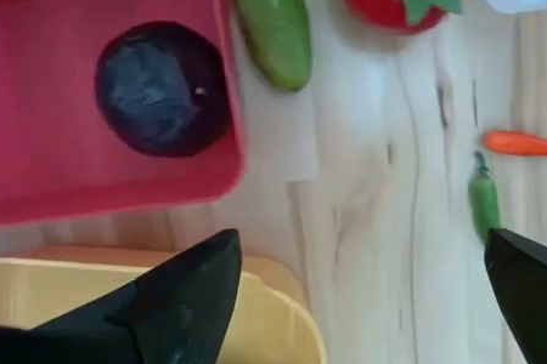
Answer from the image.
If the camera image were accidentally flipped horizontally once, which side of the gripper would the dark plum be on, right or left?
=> right
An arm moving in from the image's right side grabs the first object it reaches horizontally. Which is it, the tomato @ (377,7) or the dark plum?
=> the tomato
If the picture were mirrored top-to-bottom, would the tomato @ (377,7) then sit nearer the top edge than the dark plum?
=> no
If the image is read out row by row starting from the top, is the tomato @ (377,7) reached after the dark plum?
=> no
